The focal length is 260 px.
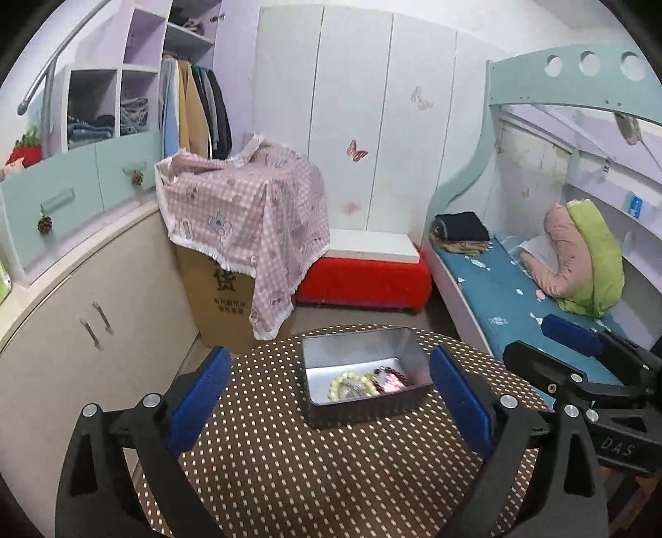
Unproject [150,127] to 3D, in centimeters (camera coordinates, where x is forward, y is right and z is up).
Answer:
(74.9, -77.4, 64.1)

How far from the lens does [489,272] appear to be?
3.883 feet

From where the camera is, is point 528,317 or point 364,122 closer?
point 528,317

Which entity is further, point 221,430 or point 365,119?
point 365,119

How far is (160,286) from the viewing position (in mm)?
847

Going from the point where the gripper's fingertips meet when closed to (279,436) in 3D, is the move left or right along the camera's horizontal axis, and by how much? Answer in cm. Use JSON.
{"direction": "left", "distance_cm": 6.0}

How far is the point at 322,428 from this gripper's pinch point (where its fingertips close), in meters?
0.191

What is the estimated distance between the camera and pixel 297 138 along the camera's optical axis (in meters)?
1.320

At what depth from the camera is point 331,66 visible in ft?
3.537

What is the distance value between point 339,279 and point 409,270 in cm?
38.9

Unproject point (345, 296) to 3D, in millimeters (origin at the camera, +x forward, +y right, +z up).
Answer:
(1459, 78, -110)

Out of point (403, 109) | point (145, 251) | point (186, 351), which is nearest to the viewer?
point (145, 251)

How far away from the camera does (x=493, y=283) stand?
1.095m

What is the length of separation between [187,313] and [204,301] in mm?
127

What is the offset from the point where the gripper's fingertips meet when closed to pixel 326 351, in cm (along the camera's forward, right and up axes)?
(19.0, -0.7, -6.1)

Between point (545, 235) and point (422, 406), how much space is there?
1507mm

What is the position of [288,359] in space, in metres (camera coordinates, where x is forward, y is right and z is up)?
(0.354, -0.063, -0.119)

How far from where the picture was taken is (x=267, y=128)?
1.283 m

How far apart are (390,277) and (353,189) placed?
0.578 m

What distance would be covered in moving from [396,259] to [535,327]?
815 millimetres

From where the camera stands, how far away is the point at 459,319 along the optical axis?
3.419ft

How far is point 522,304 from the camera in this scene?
95.8 cm

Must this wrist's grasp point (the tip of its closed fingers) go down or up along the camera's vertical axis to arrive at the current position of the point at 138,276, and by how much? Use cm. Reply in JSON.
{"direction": "up", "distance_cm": 3.8}

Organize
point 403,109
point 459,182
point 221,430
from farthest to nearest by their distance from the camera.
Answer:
point 459,182 > point 403,109 > point 221,430

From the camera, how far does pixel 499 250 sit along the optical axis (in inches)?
56.14

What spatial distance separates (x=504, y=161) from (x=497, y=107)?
1.208ft
